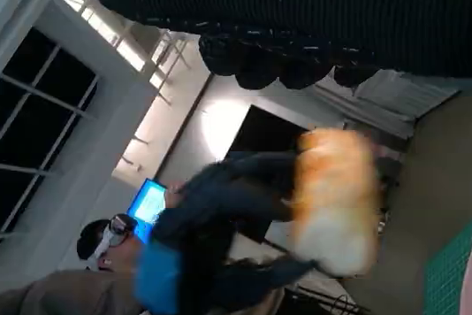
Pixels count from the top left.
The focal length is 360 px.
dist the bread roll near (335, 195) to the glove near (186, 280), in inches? Around 3.7 in.
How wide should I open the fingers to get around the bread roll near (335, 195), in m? 0.042 m wide.
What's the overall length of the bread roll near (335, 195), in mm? Best guess, 74 mm.
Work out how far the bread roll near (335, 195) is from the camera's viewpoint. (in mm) Around 174 mm.
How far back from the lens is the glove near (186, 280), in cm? Around 19.4 cm.
